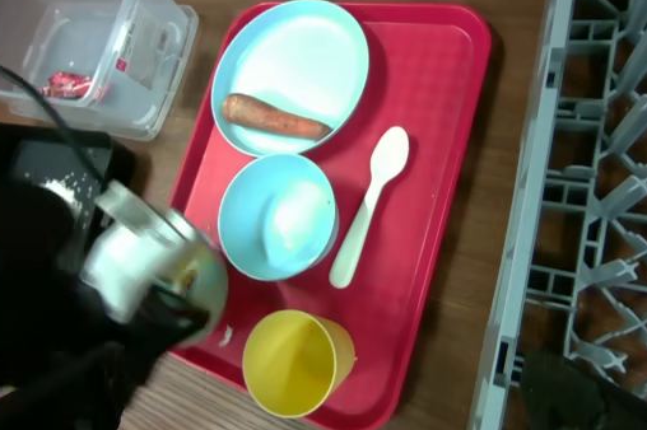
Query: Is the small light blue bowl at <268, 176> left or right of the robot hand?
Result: From what I can see, left.
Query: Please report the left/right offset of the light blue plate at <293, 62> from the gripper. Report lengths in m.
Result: I'd say 0.037 m left.
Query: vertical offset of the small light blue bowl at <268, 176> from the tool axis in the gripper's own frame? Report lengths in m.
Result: Move the gripper 0.067 m down.
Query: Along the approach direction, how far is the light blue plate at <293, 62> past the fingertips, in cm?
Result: 41.4 cm forward.
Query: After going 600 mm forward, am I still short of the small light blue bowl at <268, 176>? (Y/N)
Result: N
